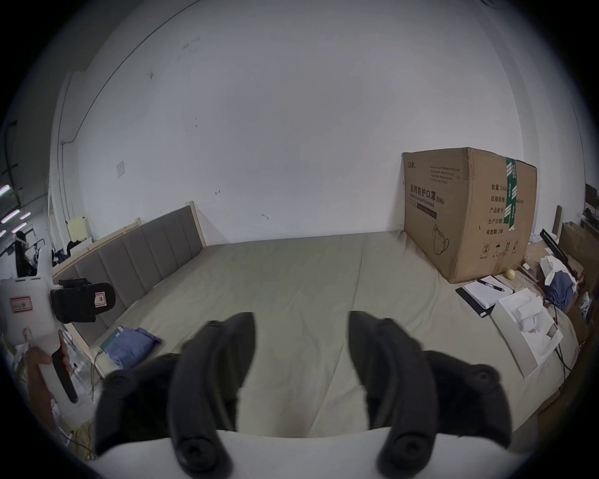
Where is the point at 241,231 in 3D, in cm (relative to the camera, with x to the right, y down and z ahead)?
(-42.1, -6.1, 124.4)

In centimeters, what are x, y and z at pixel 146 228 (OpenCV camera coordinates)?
(-89.1, -6.9, 78.7)

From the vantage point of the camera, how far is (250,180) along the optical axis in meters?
1.09

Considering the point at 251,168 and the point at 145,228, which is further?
the point at 251,168

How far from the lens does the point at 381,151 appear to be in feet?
2.92

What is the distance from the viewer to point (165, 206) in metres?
1.28

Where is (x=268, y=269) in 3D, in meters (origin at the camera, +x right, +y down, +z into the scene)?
(-0.148, 0.142, 0.828)

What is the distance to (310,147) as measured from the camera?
954mm

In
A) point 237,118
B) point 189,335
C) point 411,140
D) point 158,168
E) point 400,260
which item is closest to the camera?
point 189,335

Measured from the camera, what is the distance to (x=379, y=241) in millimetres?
941

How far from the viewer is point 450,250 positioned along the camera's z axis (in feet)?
1.70

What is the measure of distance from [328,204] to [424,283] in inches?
28.09

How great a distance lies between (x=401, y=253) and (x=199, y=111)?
158.4 cm

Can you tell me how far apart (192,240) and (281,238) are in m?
0.68

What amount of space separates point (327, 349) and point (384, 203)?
0.91 metres

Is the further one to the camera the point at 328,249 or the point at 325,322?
the point at 328,249

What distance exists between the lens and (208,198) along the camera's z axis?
1.19 meters

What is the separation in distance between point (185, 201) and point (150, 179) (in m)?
0.51

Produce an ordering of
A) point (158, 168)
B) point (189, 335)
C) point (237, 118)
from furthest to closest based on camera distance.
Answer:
point (158, 168) → point (237, 118) → point (189, 335)

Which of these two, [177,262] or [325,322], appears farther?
[177,262]

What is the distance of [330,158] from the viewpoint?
962mm

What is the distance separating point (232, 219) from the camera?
3.996ft

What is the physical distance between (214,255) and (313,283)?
769mm
